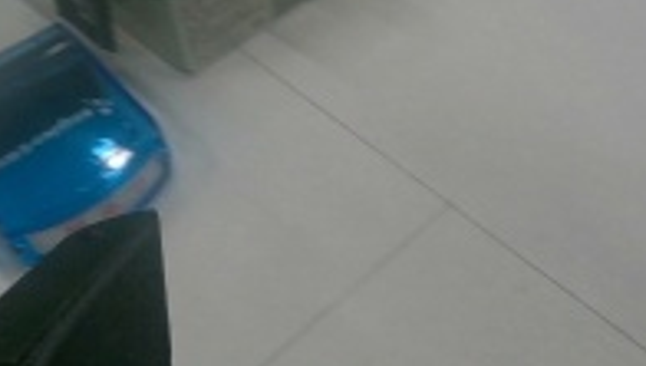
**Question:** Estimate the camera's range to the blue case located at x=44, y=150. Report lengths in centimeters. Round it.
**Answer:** I'd estimate 19 cm.

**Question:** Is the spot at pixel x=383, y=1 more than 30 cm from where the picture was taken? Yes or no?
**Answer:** no

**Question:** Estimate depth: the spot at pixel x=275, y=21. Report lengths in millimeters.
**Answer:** 243 mm, roughly.

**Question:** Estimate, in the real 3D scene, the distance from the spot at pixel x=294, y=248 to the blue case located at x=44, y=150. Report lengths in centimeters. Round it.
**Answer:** About 7 cm, straight-line.

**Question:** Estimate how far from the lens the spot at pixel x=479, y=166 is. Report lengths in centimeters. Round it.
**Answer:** Close to 20 cm.

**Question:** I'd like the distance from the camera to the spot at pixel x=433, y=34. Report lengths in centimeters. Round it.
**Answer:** It's 24 cm away.

